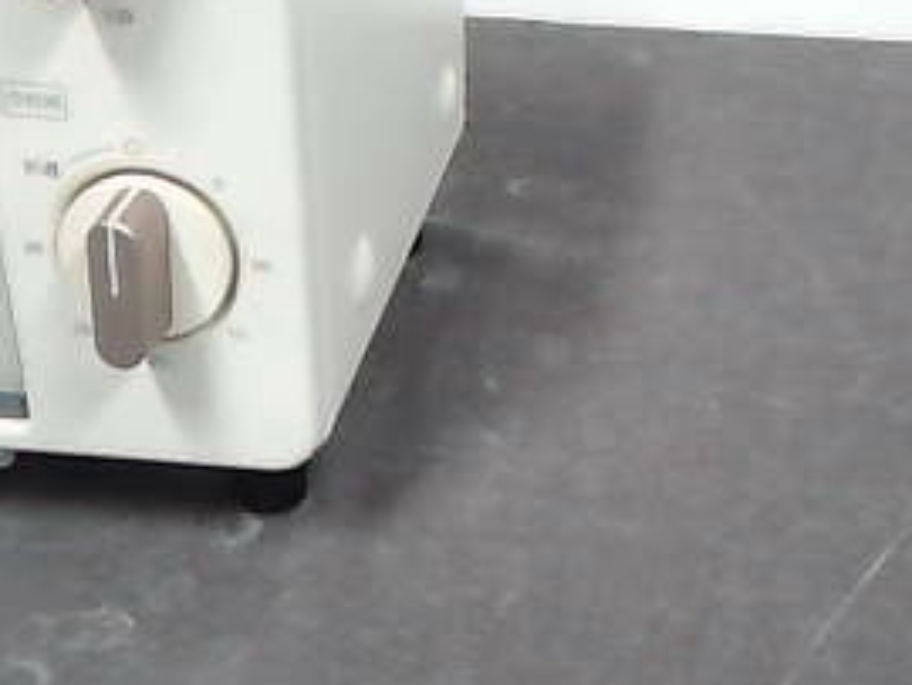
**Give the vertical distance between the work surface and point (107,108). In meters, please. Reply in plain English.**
Its height is 0.108 m.

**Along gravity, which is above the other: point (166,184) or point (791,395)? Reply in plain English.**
Point (166,184) is higher.

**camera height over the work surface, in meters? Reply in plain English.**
The camera is at 0.218 m.

